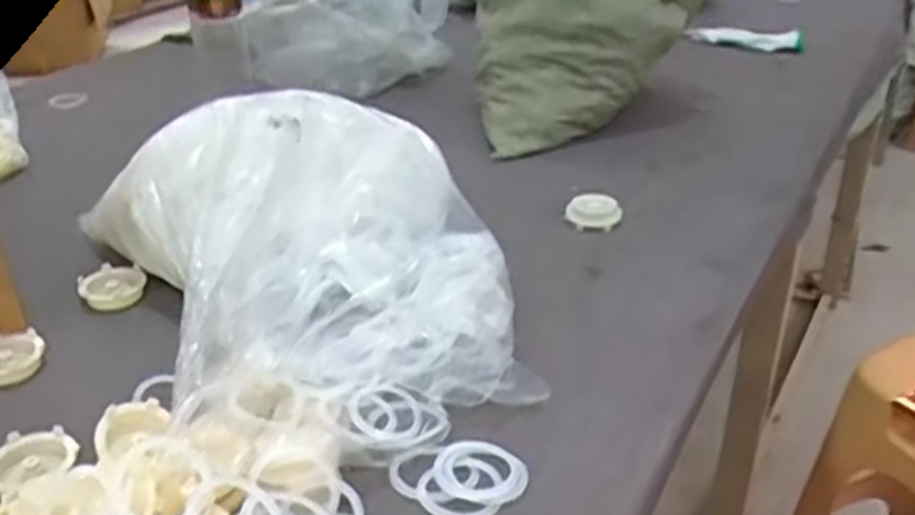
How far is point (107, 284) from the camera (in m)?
0.809
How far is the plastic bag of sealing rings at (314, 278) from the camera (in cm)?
72.5
